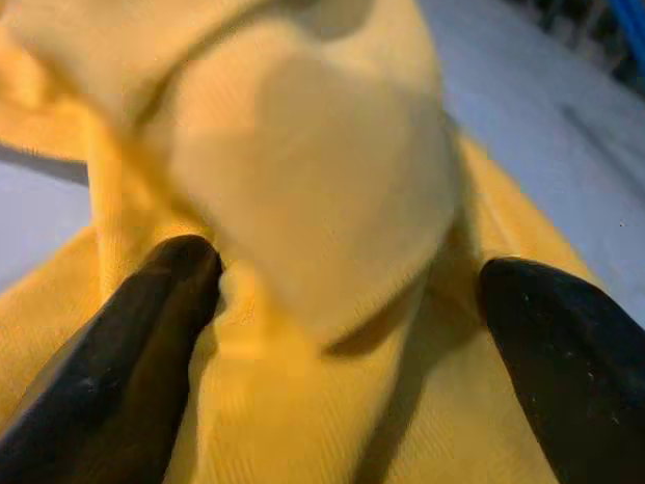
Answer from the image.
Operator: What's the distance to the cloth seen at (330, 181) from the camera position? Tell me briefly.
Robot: Approximately 6.8 cm.
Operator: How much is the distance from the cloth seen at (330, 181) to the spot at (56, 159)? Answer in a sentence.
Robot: The distance is about 9.3 cm.
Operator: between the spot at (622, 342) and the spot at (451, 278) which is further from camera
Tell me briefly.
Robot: The spot at (451, 278), I'd say.
